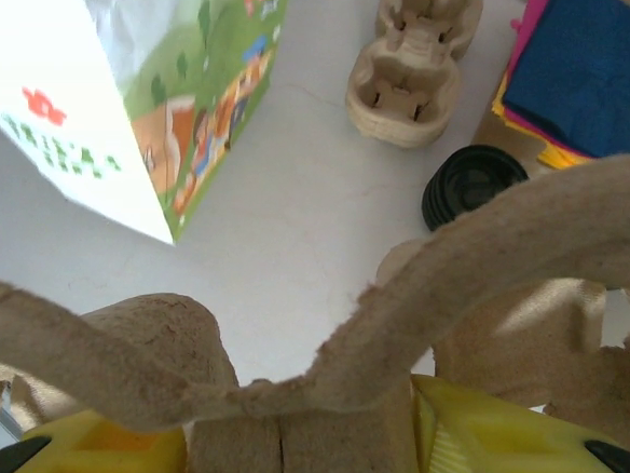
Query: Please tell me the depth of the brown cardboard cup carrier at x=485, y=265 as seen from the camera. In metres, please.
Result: 0.058
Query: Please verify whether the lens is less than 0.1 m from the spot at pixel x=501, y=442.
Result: yes
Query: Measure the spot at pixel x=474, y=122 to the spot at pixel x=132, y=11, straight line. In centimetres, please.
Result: 39.8
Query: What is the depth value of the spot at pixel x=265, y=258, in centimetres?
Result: 42.0
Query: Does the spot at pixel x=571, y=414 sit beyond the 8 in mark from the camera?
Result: no
